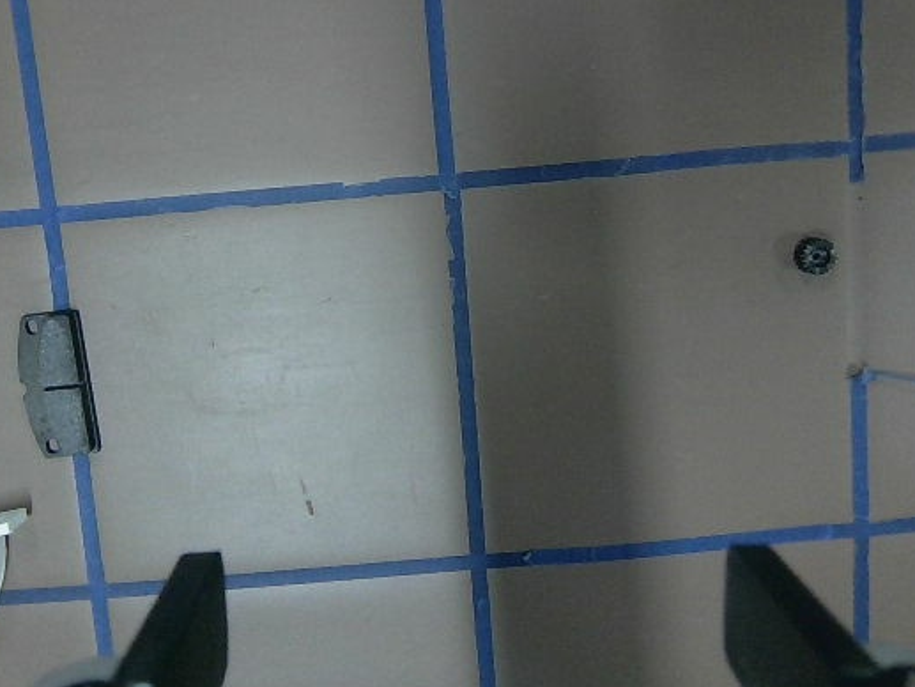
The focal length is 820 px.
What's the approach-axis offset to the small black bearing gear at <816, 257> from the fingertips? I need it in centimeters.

approx. 32.7 centimeters

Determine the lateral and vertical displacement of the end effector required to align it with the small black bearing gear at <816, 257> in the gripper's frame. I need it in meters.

right: 0.230 meters, up: 0.030 meters

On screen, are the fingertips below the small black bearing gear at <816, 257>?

yes

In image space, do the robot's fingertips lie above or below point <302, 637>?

above

